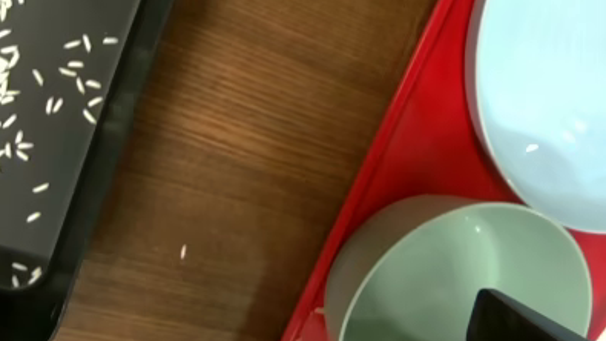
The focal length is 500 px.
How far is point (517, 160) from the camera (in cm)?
23.7
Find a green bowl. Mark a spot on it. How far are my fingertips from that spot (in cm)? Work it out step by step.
Where the fingertips would meet: pixel (227, 315), depth ≈ 9.5 cm
Green bowl: pixel (441, 246), depth ≈ 24.7 cm
Forward = object depth − fingertip depth = 24.7 − 9.5 = 15.2 cm
Right of the fingertips ≈ 10.5 cm
Down from the fingertips ≈ 2.0 cm
Total distance = √(forward² + right² + down²) = √(15.2² + 10.5² + 2.0²) = 18.6 cm
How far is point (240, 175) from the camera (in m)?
0.22
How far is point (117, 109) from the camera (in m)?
0.20
